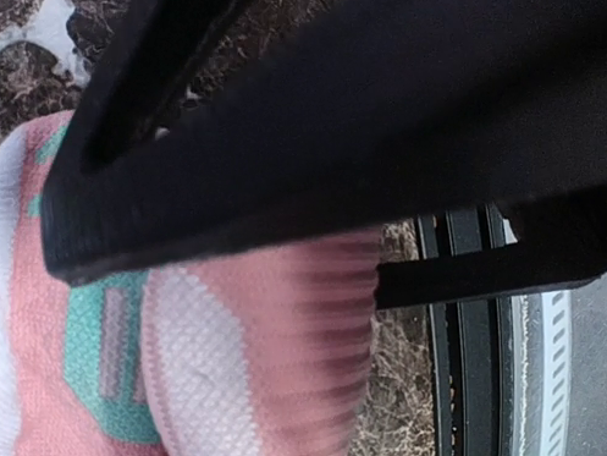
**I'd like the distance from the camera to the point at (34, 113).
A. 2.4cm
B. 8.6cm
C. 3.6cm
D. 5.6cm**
B.

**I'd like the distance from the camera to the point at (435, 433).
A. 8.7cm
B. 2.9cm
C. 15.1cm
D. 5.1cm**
C.

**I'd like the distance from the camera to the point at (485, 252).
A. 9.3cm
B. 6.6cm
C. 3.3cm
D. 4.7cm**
A.

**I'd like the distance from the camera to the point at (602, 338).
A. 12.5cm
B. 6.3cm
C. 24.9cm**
C.

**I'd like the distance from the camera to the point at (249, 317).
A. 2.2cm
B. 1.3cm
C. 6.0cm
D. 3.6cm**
C.

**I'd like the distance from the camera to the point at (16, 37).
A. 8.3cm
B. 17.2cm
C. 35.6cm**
A.

